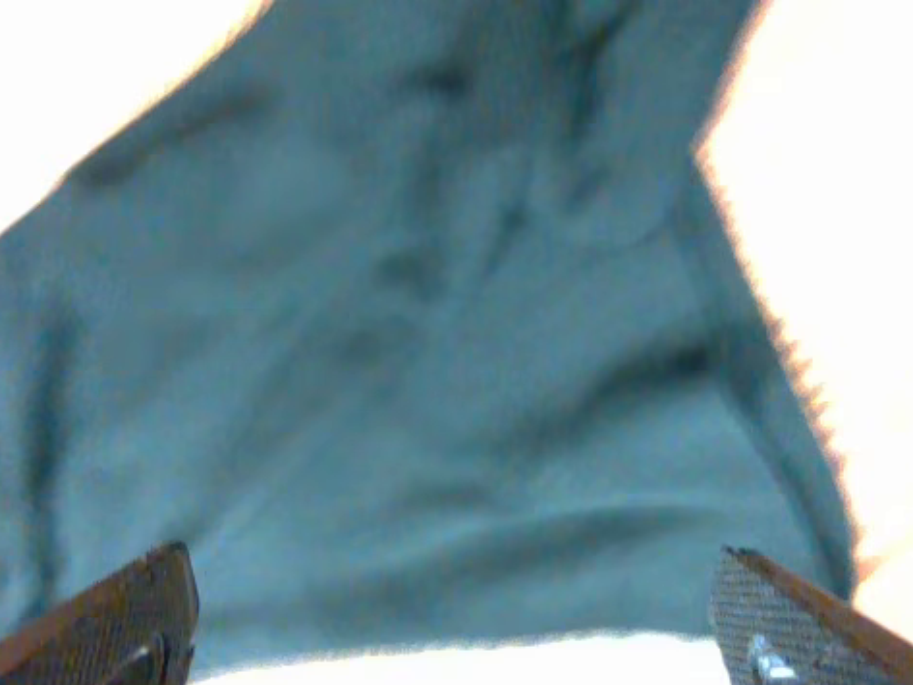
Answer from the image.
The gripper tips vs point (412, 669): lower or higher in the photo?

higher

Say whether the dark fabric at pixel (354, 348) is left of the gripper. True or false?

true

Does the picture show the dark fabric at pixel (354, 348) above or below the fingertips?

above

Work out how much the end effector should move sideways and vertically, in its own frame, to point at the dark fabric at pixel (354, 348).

0.043 m to the left, 0.027 m down

